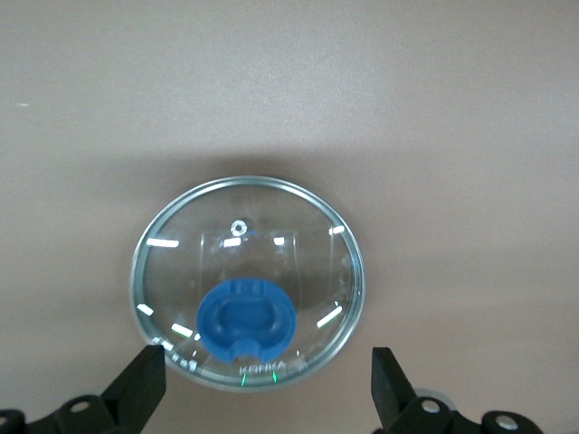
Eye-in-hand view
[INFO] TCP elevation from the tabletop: 0.103 m.
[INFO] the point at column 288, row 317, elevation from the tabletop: 0.050 m.
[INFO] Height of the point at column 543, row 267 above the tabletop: 0.000 m.
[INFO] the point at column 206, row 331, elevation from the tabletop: 0.050 m.
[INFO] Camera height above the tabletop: 0.249 m.
